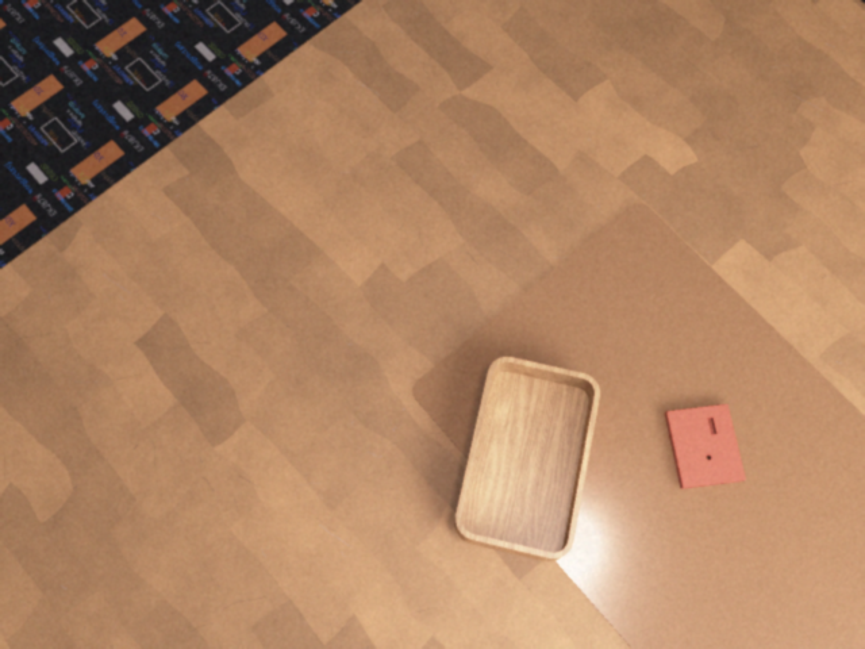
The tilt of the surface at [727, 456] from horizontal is 0 deg.
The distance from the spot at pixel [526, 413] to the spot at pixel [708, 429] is 16.7 centimeters.
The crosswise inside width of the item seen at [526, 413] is 9.3 centimeters.
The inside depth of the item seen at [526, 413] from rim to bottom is 3.1 centimeters.
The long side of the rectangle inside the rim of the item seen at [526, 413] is 15.7 centimeters.
